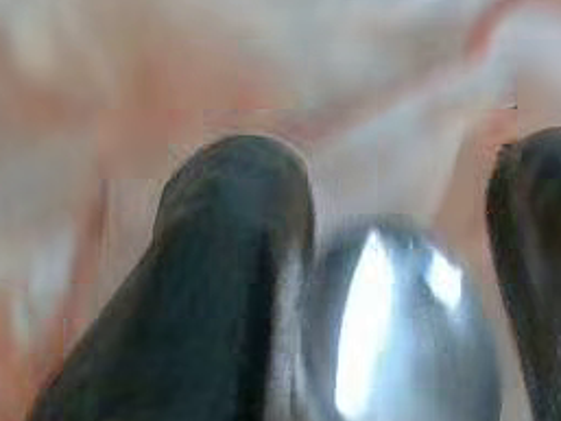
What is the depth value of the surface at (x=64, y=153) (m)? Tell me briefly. Maybe 0.238 m.
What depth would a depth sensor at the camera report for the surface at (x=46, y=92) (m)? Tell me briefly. About 0.258 m.
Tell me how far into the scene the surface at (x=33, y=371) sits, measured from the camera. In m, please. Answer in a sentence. The depth is 0.187 m.
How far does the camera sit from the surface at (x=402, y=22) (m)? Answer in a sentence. The depth is 0.286 m.
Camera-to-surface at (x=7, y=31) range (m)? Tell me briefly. About 0.281 m from the camera.
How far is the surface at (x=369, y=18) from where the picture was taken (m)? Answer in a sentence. It's 0.287 m away.
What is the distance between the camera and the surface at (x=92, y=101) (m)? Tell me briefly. 0.256 m from the camera.
